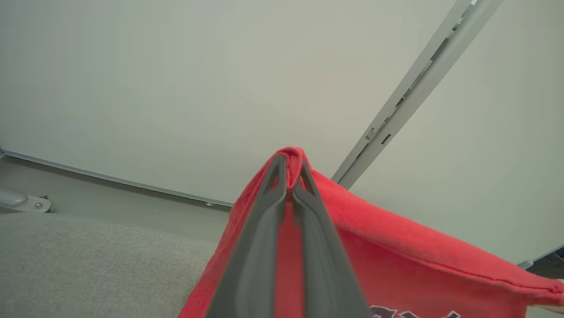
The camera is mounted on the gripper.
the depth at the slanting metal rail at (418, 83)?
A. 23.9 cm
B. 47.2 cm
B
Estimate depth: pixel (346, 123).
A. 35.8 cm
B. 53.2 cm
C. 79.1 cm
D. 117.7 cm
B
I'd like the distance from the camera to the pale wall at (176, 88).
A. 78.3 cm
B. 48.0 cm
B
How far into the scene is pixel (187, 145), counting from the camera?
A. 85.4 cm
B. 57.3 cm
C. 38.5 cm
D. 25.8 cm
B
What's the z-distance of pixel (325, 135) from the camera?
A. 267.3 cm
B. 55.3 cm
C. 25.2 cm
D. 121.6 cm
B
